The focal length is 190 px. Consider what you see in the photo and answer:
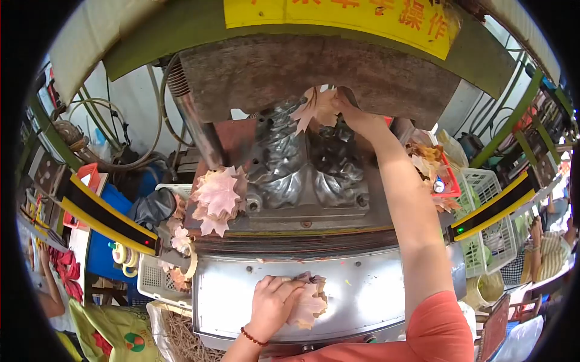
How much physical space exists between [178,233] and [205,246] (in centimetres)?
35.1

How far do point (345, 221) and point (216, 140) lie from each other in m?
0.284

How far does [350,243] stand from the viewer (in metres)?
0.367

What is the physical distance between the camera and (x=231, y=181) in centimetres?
32.0

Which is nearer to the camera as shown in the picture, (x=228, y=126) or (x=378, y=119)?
(x=378, y=119)

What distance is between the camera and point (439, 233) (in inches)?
8.25

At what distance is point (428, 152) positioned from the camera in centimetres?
45.8

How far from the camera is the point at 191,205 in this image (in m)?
0.324

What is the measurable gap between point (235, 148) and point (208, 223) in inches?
7.13

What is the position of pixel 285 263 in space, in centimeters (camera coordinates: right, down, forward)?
(-3.3, 17.4, 38.8)

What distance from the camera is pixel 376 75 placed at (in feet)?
0.324

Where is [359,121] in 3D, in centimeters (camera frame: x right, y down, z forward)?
(9.7, -10.5, 28.0)

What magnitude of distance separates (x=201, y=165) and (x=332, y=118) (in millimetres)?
299

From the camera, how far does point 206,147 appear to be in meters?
0.319

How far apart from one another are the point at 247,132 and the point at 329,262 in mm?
369

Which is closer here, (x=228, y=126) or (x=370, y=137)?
(x=370, y=137)

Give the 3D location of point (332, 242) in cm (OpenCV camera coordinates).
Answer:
(6.5, 11.6, 36.1)

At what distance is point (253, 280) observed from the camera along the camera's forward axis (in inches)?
14.43

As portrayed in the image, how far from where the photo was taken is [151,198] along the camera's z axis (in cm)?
57.6

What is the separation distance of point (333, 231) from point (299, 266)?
0.424ft
